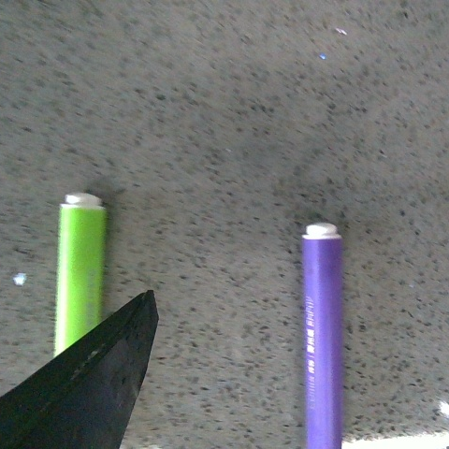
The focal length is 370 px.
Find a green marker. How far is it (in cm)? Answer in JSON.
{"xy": [81, 231], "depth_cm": 14.5}
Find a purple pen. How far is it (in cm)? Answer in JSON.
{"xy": [321, 248], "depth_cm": 14.8}
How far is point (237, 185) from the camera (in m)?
0.159
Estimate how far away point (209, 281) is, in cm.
15.8
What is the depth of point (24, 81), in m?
0.156
